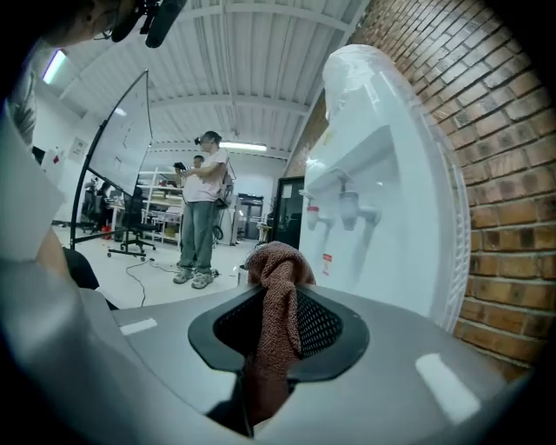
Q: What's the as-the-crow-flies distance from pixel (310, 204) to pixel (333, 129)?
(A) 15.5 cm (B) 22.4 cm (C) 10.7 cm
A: A
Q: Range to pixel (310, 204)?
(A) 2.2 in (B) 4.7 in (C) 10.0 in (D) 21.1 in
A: C
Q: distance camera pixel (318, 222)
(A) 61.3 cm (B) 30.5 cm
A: B
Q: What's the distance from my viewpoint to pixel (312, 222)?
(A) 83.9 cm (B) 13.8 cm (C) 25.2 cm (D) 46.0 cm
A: C
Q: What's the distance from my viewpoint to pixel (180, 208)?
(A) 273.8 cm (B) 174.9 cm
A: A
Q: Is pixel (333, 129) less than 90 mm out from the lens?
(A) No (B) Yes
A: A
